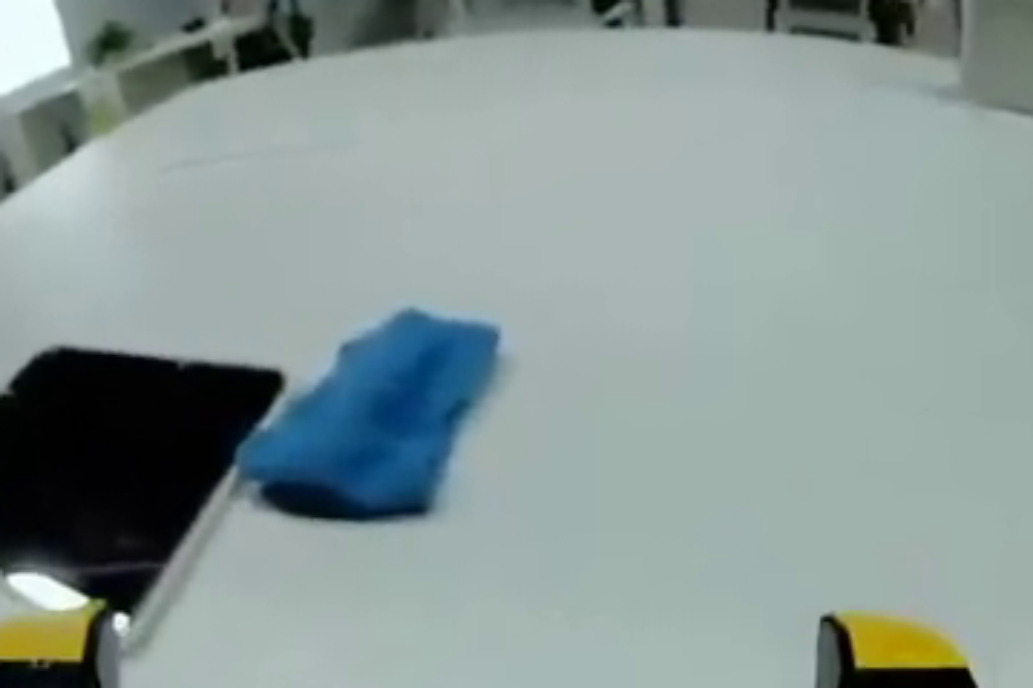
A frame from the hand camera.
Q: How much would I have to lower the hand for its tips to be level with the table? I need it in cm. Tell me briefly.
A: The tool tip's height over the table is 6.3 centimetres.
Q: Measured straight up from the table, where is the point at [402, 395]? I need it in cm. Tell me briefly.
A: Measured up from the table, the point at [402, 395] is at 2.1 centimetres.
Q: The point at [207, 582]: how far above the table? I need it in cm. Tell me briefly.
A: Relative to the table, the height of the point at [207, 582] is 0.0 centimetres.
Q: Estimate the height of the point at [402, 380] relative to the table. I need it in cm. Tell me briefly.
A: The point at [402, 380] is 2.3 centimetres above the table.
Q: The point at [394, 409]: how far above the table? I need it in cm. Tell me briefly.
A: Measured up from the table, the point at [394, 409] is at 2.0 centimetres.
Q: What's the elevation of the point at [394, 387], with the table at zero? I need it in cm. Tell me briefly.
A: Measured up from the table, the point at [394, 387] is at 2.4 centimetres.
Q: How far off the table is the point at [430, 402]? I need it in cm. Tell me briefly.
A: The point at [430, 402] is 1.6 centimetres above the table.
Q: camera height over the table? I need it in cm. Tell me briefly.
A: The lens's height over the table is 18.5 centimetres.
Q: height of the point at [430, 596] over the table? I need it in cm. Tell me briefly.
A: Measured up from the table, the point at [430, 596] is at 0.0 centimetres.
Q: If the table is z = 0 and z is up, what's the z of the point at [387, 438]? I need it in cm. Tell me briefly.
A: The point at [387, 438] is 1.8 centimetres above the table.
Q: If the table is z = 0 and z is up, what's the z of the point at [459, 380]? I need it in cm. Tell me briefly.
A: The point at [459, 380] is 1.5 centimetres above the table.
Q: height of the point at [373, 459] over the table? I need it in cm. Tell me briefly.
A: Relative to the table, the height of the point at [373, 459] is 1.8 centimetres.
